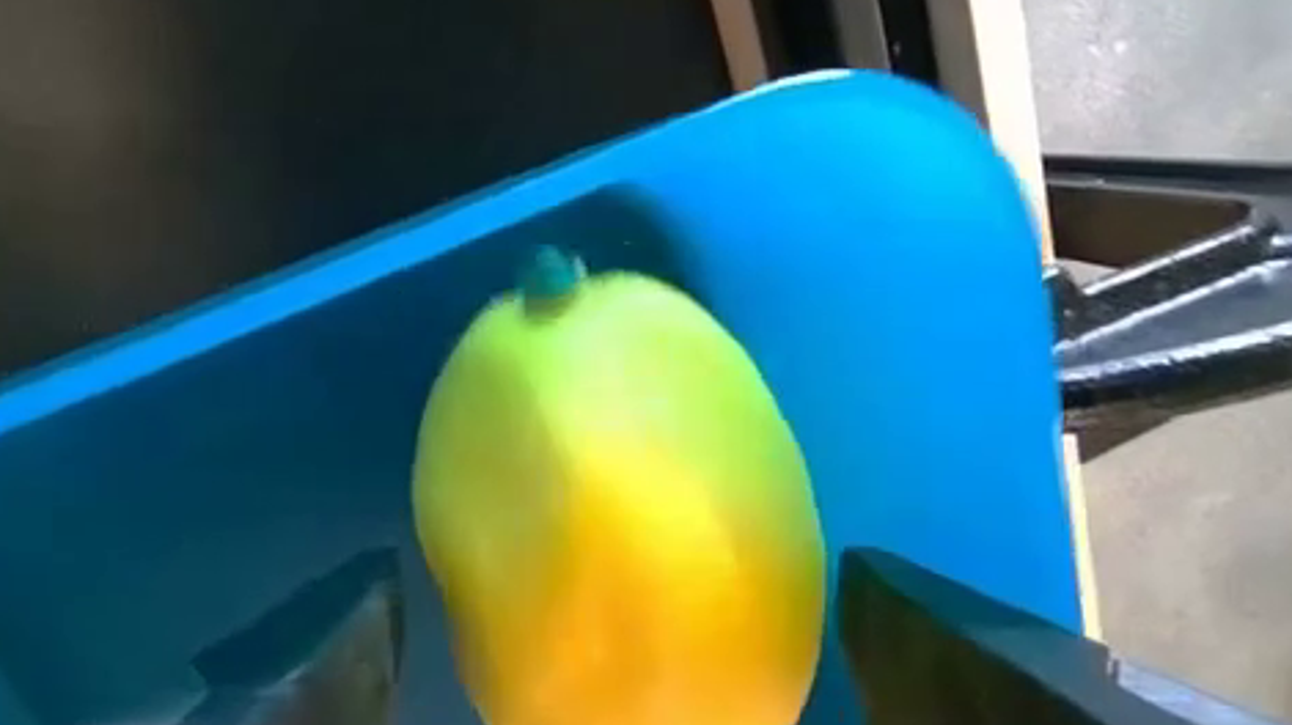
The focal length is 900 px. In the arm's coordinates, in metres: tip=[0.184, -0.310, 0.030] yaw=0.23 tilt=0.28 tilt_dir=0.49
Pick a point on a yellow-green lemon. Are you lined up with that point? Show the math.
Yellow-green lemon: pixel (617, 531)
Going straight down, the gripper lands at: (638, 586)
Error right in the picture ≈ -0.007 m
Error up in the picture ≈ 0.014 m
Picture right, in the arm's axes = (cos(yaw), sin(yaw)) = (cos(0.23), sin(0.23)) = (0.974, 0.228)
Picture up, in the arm's axes = (-sin(yaw), cos(yaw)) = (-0.228, 0.974)
Move = error right · picture right + error up · picture up = -0.007 · (0.974, 0.228) + 0.014 · (-0.228, 0.974) = (-0.010, 0.012) m
Goal = tip + move = (0.184, -0.310) + (-0.010, 0.012) = (0.174, -0.298) m
Length of the move = √((-0.010)² + 0.012²) = 0.016 m
Lined up (within 0.02 m)? 0.016 < 0.02, so yes
